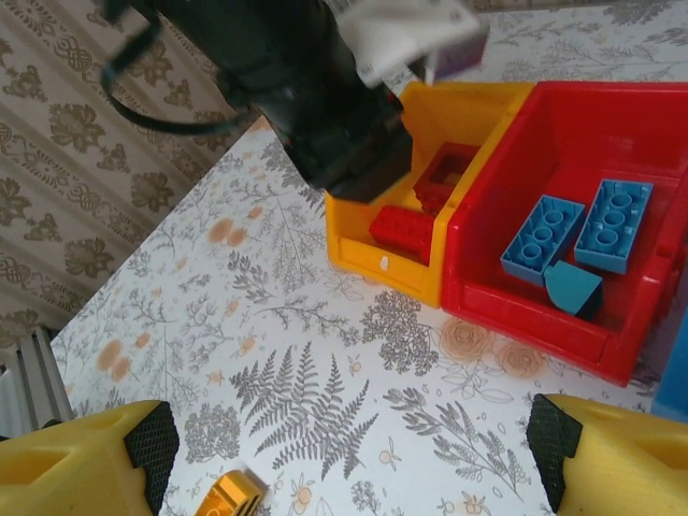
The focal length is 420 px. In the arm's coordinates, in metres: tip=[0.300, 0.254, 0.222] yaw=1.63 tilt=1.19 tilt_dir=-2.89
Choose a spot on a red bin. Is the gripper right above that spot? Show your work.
Red bin: pixel (645, 118)
Going straight down, the gripper lands: below the picture
Gap right in the picture ~ 0.154 m
Gap up in the picture ~ 0.211 m
Picture right, in the arm's axes = (cos(yaw), sin(yaw)) = (cos(1.63), sin(1.63)) = (-0.059, 0.998)
Picture up, in the arm's axes = (-sin(yaw), cos(yaw)) = (-0.998, -0.059)
Move = gap right * picture right + gap up * picture up = 0.154 * (-0.059, 0.998) + 0.211 * (-0.998, -0.059) = (-0.220, 0.141) m
Goal = tip + move = (0.300, 0.254) + (-0.220, 0.141) = (0.080, 0.395) m
Length of the move = sqrt((-0.220)**2 + 0.141**2) = 0.261 m
Lined up (within 0.02 m)? 0.261 >= 0.02, so no
